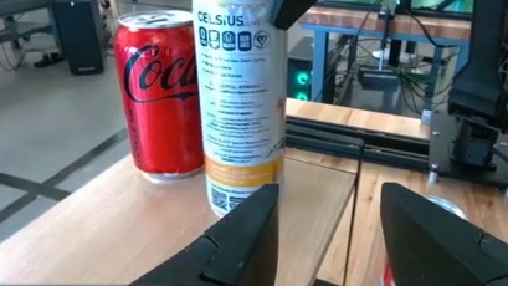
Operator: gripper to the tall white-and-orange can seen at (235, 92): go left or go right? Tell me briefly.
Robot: Left, judging by the image.
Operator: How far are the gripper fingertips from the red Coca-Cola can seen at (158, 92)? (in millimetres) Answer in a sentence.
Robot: It measures 217 millimeters.
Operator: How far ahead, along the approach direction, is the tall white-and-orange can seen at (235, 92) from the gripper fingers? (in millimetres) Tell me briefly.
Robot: Approximately 129 millimeters.
